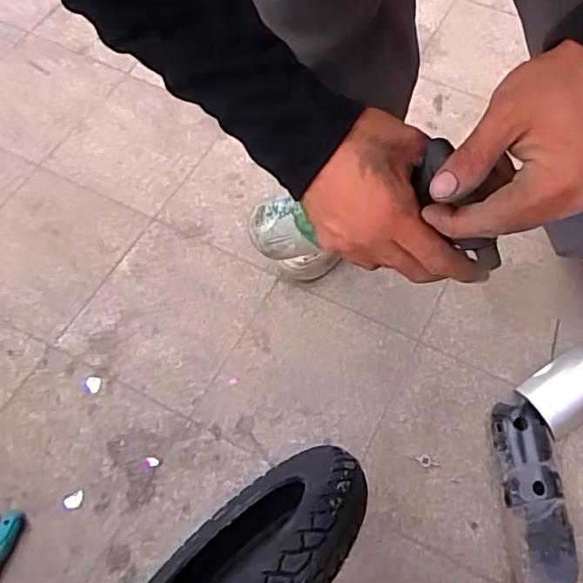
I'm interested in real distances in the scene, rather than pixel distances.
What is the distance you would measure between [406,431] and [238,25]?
0.772 meters

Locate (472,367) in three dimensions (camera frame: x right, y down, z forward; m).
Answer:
(0.329, 0.137, 0.994)

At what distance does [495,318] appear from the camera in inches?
40.27

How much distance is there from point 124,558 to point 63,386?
0.310 m

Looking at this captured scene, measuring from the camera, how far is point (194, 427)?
104.0cm

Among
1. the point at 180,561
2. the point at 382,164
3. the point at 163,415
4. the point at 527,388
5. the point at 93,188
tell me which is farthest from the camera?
the point at 93,188

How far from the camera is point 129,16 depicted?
369 millimetres

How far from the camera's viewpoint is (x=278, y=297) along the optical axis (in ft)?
3.658

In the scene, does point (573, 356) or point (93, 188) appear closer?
point (573, 356)

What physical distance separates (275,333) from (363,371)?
0.179m

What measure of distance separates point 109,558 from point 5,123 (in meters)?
0.972

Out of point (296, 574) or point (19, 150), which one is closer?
point (296, 574)

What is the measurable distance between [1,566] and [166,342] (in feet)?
1.292

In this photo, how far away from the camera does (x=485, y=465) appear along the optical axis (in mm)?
935

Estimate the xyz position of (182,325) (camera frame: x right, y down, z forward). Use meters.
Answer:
(-0.190, 0.059, 1.124)

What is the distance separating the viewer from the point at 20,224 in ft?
4.178

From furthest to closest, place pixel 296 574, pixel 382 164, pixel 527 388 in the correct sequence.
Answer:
pixel 527 388
pixel 296 574
pixel 382 164

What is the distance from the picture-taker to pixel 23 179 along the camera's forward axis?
1.328 metres

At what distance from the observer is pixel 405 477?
0.949 meters

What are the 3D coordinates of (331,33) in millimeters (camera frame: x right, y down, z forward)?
(47, -291, 620)

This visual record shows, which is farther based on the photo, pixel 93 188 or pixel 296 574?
pixel 93 188

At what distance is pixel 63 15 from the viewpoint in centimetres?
153.6

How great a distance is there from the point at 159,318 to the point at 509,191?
3.015ft
